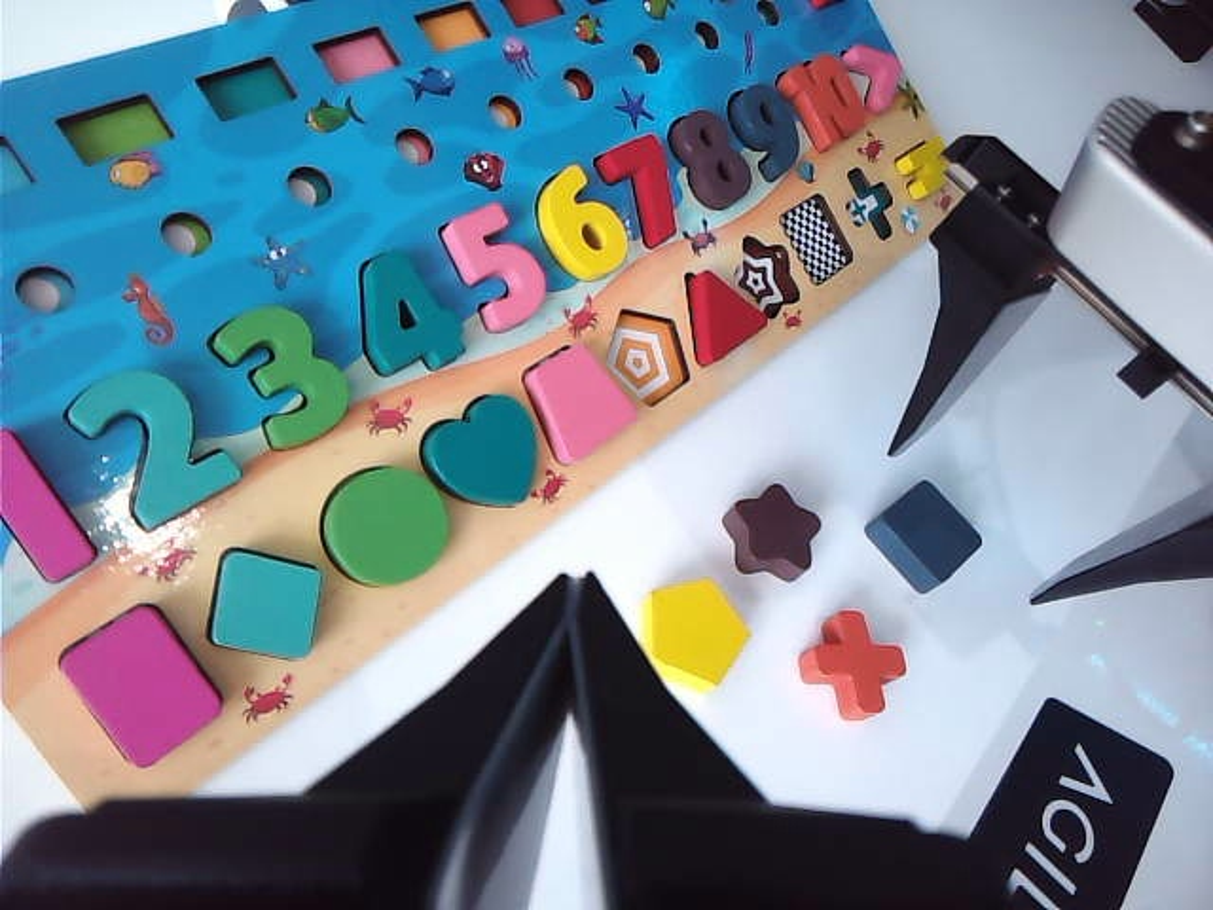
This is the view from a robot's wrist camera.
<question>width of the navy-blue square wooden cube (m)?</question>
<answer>0.03 m</answer>
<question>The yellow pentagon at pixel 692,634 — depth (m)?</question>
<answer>0.27 m</answer>
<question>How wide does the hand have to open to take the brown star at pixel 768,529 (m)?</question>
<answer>0.03 m</answer>
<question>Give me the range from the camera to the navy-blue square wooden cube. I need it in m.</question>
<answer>0.33 m</answer>
